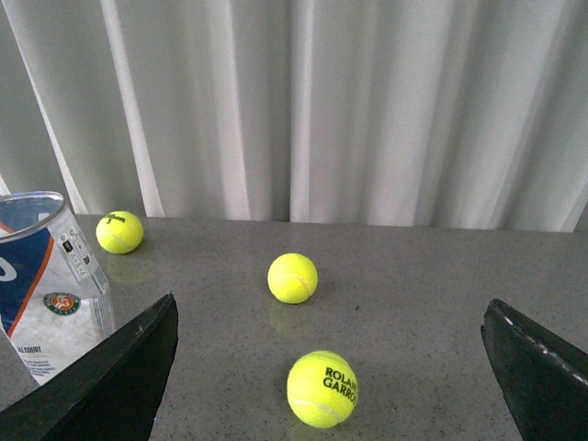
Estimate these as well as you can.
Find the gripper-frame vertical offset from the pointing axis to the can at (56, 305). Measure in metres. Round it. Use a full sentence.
The gripper's vertical error to the can at (56, 305), expressed in its own frame, is 0.11 metres down.
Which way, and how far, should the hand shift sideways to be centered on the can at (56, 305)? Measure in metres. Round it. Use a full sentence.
The lateral shift required before the jaws line up with the can at (56, 305) is 0.18 metres to the left.
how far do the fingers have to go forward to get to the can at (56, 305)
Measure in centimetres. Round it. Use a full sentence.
Moving straight along its axis, the tool tip reaches the level of the can at (56, 305) after 12 centimetres.
